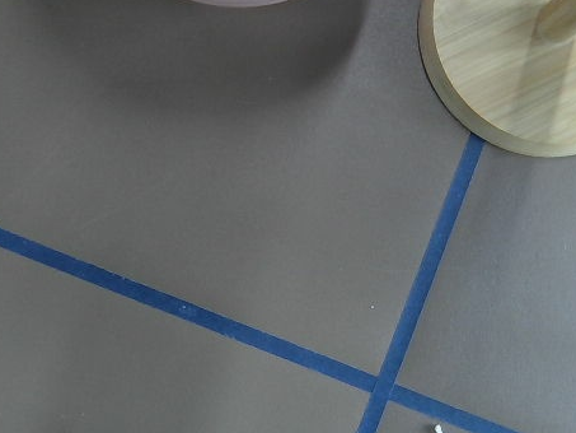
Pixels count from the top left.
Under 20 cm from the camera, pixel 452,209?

No

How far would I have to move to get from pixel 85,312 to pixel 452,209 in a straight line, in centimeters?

About 22.2 cm apart.

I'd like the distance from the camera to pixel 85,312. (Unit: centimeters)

I'd estimate 33.0 cm.

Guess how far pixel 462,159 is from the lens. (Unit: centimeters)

35.8 cm, roughly.

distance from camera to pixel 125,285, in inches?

I'd say 13.1 in.

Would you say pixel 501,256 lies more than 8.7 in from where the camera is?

Yes

